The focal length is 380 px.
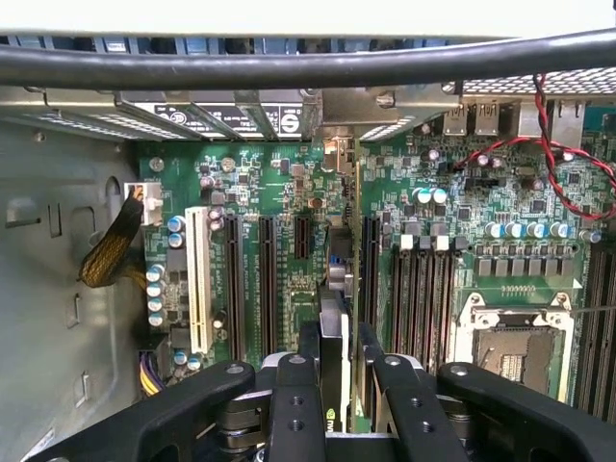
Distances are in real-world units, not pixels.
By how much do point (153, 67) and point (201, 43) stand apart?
0.91 inches

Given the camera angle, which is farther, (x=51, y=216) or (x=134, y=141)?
(x=134, y=141)

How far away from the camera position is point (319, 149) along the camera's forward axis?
0.732 ft

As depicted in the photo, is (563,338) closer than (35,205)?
No

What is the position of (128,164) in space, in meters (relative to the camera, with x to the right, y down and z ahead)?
(-0.106, -0.042, 0.222)

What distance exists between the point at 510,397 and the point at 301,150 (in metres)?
0.169

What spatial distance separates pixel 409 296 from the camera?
0.766 feet

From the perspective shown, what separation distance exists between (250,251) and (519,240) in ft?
0.541

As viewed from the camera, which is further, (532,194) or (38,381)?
(532,194)

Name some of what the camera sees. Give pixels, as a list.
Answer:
- black cable [290, 63]
- gpu [332, 375]

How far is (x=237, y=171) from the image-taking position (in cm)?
22.4

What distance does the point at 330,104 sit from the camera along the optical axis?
0.115 metres

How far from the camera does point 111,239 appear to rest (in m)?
0.162

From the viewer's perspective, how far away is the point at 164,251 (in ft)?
0.749

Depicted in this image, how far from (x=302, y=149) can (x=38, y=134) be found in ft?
0.421

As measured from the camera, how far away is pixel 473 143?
222 mm

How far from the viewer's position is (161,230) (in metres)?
0.227

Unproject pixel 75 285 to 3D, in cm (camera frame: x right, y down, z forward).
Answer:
(-10.8, 2.3, 17.4)
